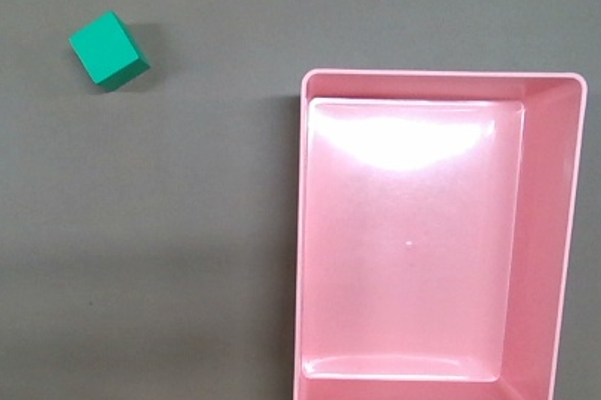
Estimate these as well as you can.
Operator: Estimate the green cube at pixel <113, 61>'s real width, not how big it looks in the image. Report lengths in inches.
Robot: Looks like 2.0in.
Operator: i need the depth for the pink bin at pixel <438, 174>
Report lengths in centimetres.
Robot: Around 58.6cm.
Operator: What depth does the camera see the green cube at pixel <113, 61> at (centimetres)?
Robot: Maybe 52.8cm.
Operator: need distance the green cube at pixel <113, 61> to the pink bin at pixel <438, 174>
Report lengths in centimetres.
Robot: They're about 33.7cm apart.
